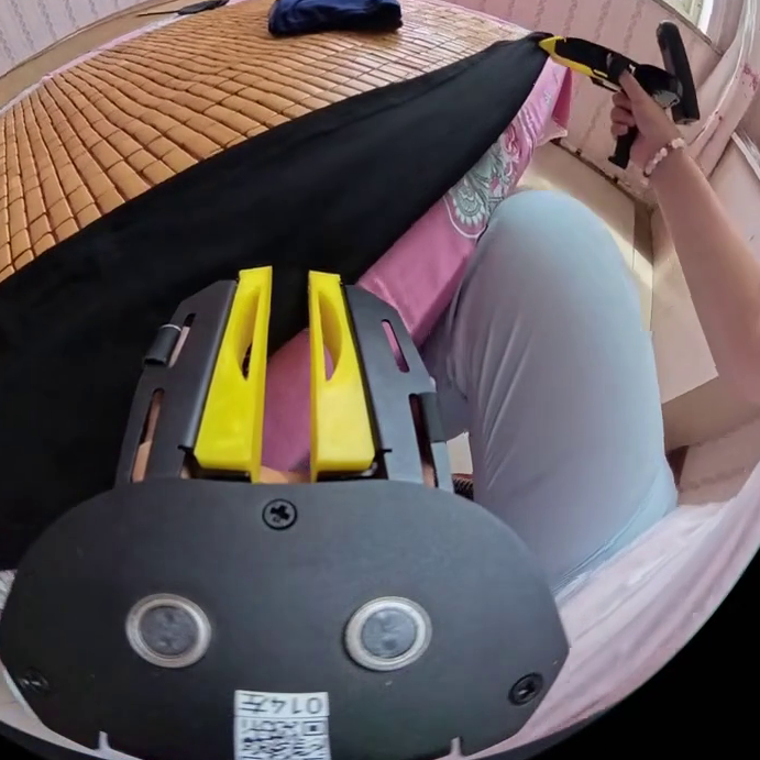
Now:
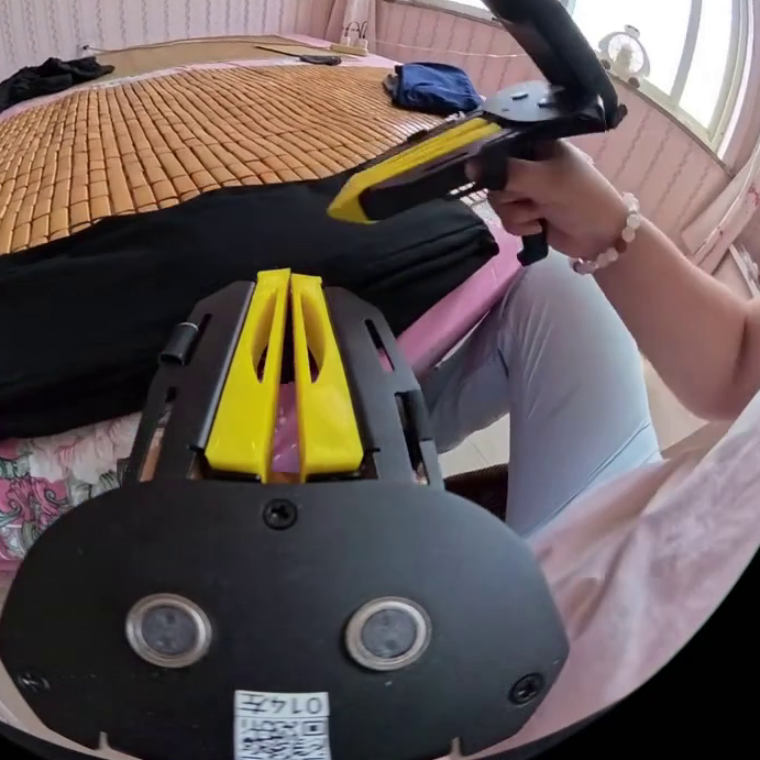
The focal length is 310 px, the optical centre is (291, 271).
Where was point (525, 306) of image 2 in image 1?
[478, 319]
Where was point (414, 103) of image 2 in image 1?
[297, 25]
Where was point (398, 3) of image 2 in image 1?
out of view
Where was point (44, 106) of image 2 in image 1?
out of view
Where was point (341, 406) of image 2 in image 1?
moved
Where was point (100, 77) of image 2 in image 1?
out of view
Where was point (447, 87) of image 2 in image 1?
out of view
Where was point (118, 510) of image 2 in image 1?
on the gripper
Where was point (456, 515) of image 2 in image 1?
on the gripper
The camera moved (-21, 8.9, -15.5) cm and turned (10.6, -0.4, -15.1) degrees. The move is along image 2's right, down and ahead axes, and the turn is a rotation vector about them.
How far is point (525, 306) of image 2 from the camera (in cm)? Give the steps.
In image 1: (478, 319)
Lens distortion: too large to triangulate
Depth ≈ 41.1 cm
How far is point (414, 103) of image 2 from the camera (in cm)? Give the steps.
In image 1: (297, 25)
Lens distortion: too large to triangulate
Depth ≈ 76.8 cm
